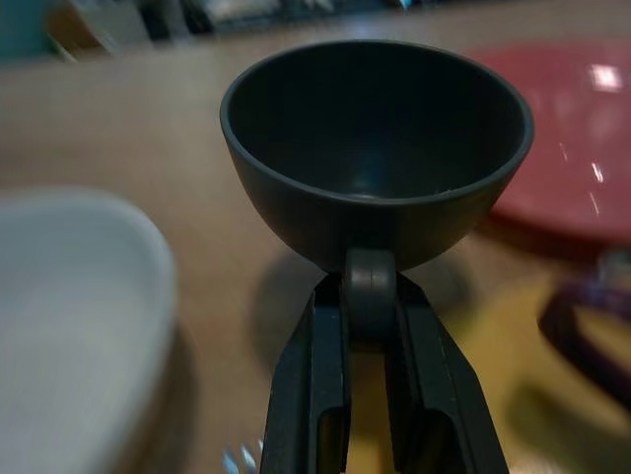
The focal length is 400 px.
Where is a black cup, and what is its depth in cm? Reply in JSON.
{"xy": [340, 165], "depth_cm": 16.8}
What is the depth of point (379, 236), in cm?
9.1
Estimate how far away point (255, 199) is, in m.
0.111
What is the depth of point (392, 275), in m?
0.087
